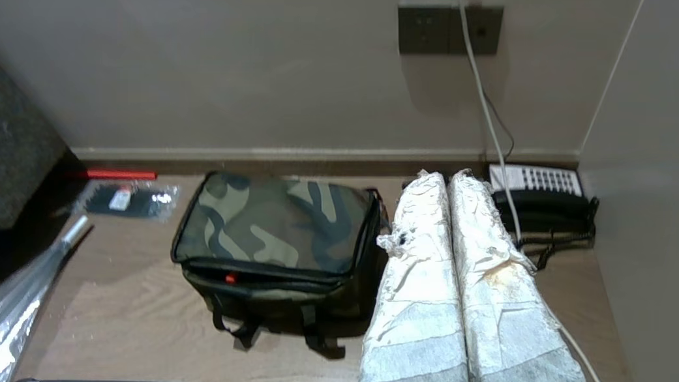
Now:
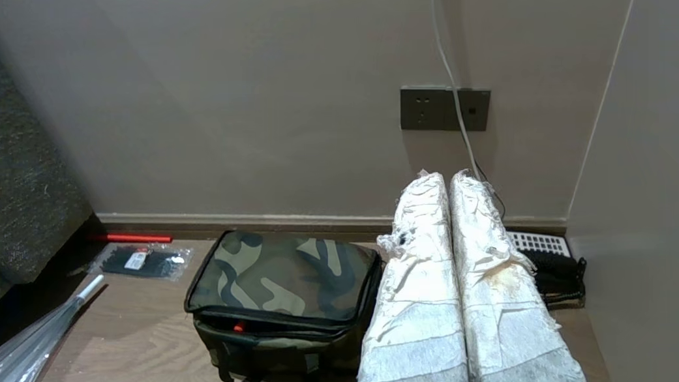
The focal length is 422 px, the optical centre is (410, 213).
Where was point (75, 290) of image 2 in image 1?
[59, 233]
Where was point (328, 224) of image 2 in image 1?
[322, 159]
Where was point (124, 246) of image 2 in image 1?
[107, 183]
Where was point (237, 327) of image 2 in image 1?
[228, 278]
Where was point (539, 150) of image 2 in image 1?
[555, 78]
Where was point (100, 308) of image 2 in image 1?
[88, 251]
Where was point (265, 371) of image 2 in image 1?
[262, 317]
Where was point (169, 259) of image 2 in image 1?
[155, 198]
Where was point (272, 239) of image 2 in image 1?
[261, 182]
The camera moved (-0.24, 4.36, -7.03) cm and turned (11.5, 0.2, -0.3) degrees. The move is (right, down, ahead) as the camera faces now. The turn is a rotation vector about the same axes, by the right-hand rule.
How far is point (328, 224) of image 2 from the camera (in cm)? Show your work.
Same point in image 1: (322, 159)
Lens distortion: small
Without the rotation = (322, 159) rotated by (-11.5, -0.2, 0.3) degrees = (321, 244)
Disparity in y = 244 - 224 = 20 px
Pixels from centre = 244 - 213 = 31 px
Depth = (focal length * move down - pixels from centre * move ahead) / disparity = (422 * 4.36 - 31 * (-7.03)) / 20 = (1839.92 - (-217.93)) / 20 = 2057.85 / 20 = 102.9 cm
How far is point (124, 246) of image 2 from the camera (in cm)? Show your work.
Same point in image 1: (107, 183)
Lens distortion: small
Without the rotation = (107, 183) rotated by (-11.5, -0.2, 0.3) degrees = (103, 266)
Disparity in x = 103 - 124 = -21 px
Pixels from centre = 103 - 410 = -307 px
Depth = (focal length * move right - pixels from centre * move ahead) / disparity = (422 * (-0.24) - (-307) * (-7.03)) / (-21) = (-101.28 - 2158.21) / (-21) = -2259.49 / (-21) = 107.6 cm
